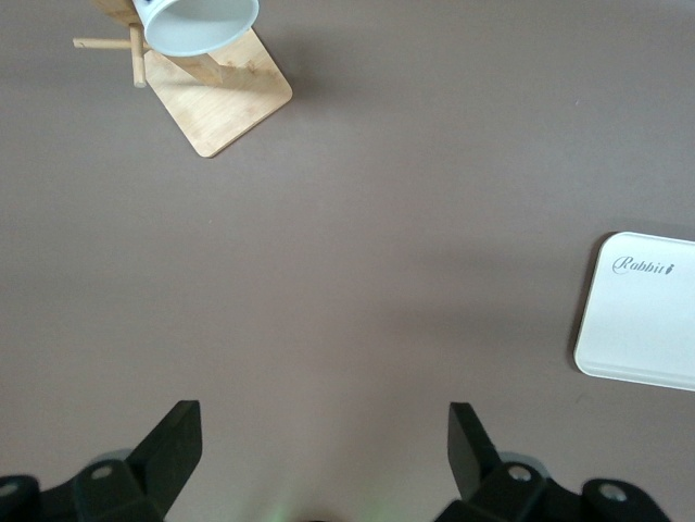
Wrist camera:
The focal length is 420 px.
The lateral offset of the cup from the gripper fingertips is 12 cm to the left.
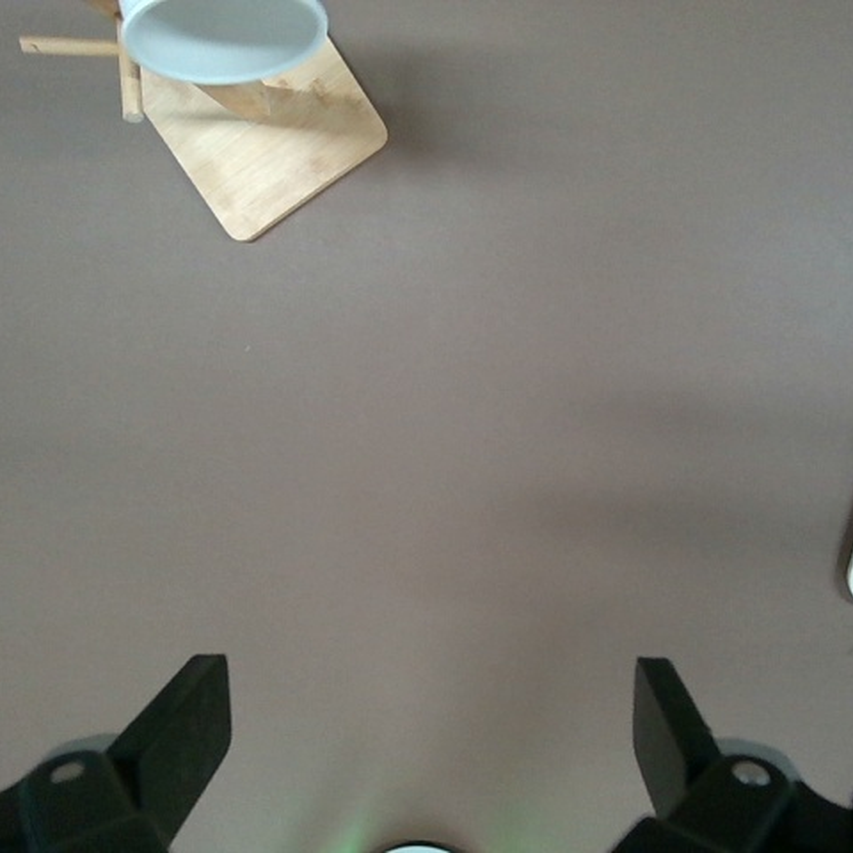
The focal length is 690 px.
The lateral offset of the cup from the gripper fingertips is 11 cm to the left.
